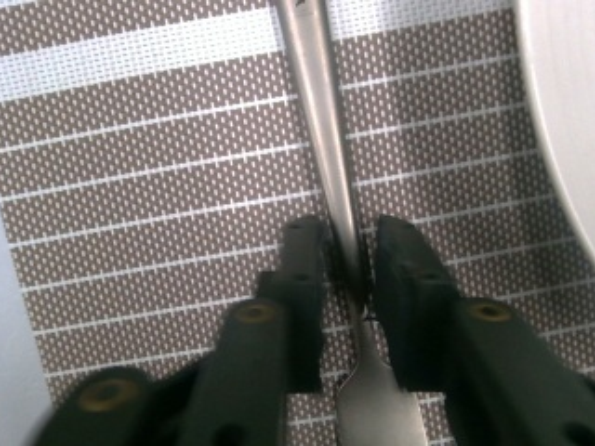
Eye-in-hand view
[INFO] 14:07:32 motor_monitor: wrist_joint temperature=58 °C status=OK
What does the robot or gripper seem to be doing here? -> It seems to be grasping or about to pick up a metal utensil.
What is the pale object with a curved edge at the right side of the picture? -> Possibly a white plate or bowl
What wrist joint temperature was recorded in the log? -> 58 °C
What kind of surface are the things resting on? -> They are on a brown and white woven placemat with stripes.
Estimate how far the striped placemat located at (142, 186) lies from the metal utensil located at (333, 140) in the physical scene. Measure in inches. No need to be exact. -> 2 inches
